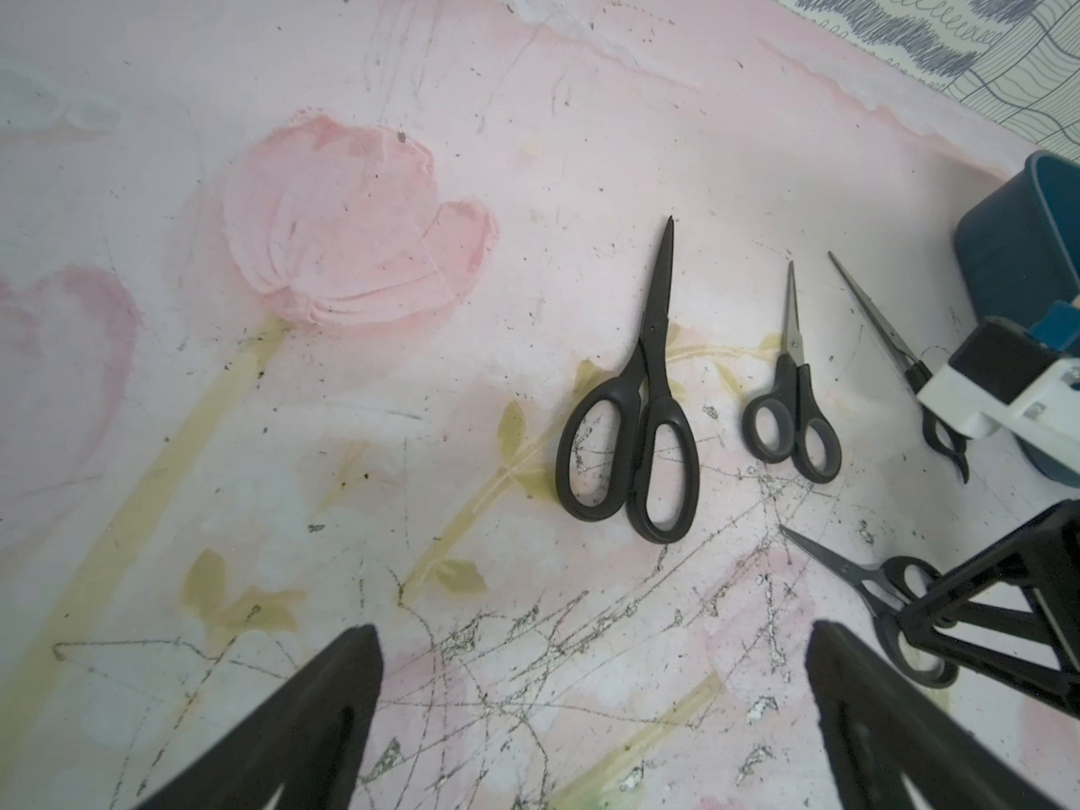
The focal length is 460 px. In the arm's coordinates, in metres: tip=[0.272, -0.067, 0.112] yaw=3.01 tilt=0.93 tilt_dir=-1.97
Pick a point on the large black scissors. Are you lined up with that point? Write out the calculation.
Large black scissors: pixel (887, 575)
Where the gripper would land if it went straight down: (512, 632)
Offset right in the picture ≈ 0.202 m
Offset up in the picture ≈ 0.024 m
Picture right, in the arm's axes = (cos(yaw), sin(yaw)) = (cos(3.01), sin(3.01)) = (-0.991, 0.131)
Picture up, in the arm's axes = (-sin(yaw), cos(yaw)) = (-0.131, -0.991)
Move = offset right · picture right + offset up · picture up = 0.202 · (-0.991, 0.131) + 0.024 · (-0.131, -0.991) = (-0.203, 0.003) m
Target = tip + move = (0.272, -0.067) + (-0.203, 0.003) = (0.069, -0.064) m
Distance to move = √((-0.203)² + 0.003²) = 0.203 m
Lined up (within 0.02 m)? 0.203 ≥ 0.02, so no
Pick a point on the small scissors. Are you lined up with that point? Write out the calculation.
Small scissors: pixel (914, 369)
Where the gripper would land if it went straight down: (512, 632)
Offset right in the picture ≈ 0.258 m
Offset up in the picture ≈ 0.145 m
Picture right, in the arm's axes = (cos(yaw), sin(yaw)) = (cos(3.01), sin(3.01)) = (-0.991, 0.131)
Picture up, in the arm's axes = (-sin(yaw), cos(yaw)) = (-0.131, -0.991)
Move = offset right · picture right + offset up · picture up = 0.258 · (-0.991, 0.131) + 0.145 · (-0.131, -0.991) = (-0.275, -0.110) m
Target = tip + move = (0.272, -0.067) + (-0.275, -0.110) = (-0.003, -0.177) m
Distance to move = √((-0.275)² + (-0.110)²) = 0.296 m
Lined up (within 0.02 m)? 0.296 ≥ 0.02, so no
